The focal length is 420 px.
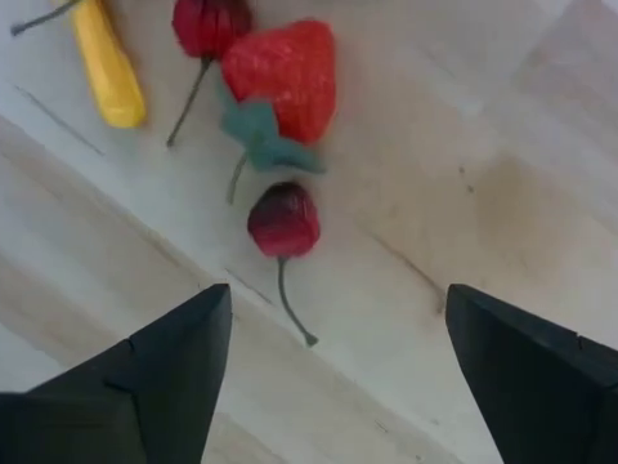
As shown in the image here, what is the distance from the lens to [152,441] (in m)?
0.06

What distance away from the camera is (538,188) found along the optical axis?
124 mm

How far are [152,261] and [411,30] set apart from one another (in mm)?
112

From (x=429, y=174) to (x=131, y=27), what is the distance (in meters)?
0.10

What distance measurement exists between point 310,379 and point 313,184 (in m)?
0.07

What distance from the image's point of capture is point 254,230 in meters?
0.12

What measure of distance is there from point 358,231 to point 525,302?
57 millimetres

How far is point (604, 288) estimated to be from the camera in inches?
5.01

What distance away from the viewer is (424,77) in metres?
0.12

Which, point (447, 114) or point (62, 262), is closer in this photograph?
point (447, 114)

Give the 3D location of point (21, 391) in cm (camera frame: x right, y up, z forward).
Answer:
(-11.9, -6.6, 17.2)

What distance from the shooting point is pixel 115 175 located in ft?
0.47

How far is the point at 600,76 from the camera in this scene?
11.5cm

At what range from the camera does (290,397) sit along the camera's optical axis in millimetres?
153

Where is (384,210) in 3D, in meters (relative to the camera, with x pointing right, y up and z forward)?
(0.024, 0.007, 0.132)

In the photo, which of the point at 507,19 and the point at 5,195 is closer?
the point at 507,19

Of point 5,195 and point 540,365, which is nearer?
point 540,365

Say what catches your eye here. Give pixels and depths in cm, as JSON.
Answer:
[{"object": "cherry", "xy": [283, 221], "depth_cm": 12.1}]
